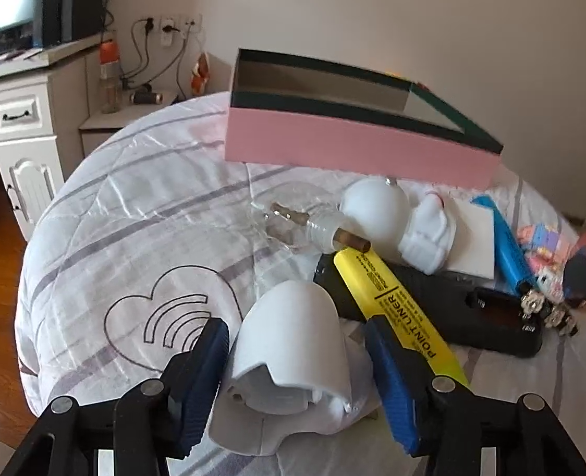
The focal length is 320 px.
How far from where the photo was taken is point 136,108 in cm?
100.1

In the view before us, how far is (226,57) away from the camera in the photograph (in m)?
1.140

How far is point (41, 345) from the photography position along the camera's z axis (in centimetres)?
10.8

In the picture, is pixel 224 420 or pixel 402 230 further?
pixel 402 230

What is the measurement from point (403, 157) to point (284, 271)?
171mm

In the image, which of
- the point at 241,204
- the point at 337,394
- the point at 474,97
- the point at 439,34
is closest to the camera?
the point at 337,394

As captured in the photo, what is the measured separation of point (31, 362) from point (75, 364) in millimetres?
149

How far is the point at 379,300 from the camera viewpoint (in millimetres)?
137

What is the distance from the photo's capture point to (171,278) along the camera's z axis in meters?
0.146

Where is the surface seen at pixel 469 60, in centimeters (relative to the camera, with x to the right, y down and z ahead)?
(86.4, -87.5, 122.6)

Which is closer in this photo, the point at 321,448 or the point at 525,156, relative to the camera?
the point at 321,448

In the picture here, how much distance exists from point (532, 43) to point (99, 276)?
203.9 cm

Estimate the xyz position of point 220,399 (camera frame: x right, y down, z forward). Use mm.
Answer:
(-24, 53, 94)

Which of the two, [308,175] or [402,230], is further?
[308,175]

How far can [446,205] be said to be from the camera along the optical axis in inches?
6.78

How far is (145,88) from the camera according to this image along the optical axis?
3.593 feet

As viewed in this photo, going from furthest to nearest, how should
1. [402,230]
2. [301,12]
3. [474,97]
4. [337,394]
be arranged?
[474,97] → [301,12] → [402,230] → [337,394]

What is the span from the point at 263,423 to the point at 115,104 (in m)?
1.187

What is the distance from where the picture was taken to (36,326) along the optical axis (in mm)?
115

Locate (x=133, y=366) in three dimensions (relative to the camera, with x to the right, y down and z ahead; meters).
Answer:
(-0.064, 0.051, 0.110)

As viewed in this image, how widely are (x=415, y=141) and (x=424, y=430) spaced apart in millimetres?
251

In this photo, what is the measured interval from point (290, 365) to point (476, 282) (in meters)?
0.153

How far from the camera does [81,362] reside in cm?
10.5
